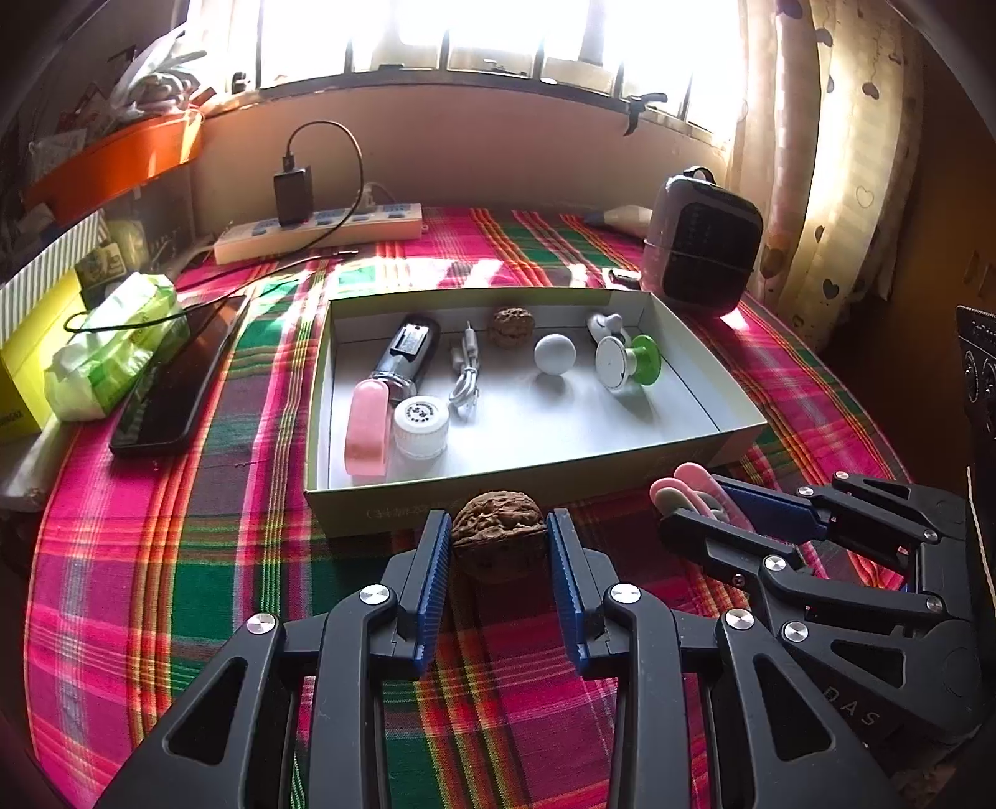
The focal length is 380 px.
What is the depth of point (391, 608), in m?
0.07
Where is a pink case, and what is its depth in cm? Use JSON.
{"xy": [366, 430], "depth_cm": 16.3}
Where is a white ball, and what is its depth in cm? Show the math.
Location: (554, 353)
Opposite edges: (533, 354), (576, 354)
Apparent size = 576 - 533 = 43 px
Actual size: about 2.6 cm
Distance = focal length * actual size / apparent size = 380 * 2.6 / 43 = 23.0 cm
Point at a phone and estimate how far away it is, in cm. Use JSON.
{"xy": [181, 374], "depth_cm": 20.1}
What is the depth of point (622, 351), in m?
0.21
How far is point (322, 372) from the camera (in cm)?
18.3
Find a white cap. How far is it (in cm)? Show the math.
Location: (421, 424)
Opposite edges: (418, 460), (422, 396)
Apparent size = sqrt((422 - 418)^2 + (460 - 396)^2) = 64 px
Actual size: about 3.1 cm
Distance = focal length * actual size / apparent size = 380 * 3.1 / 64 = 18.4 cm
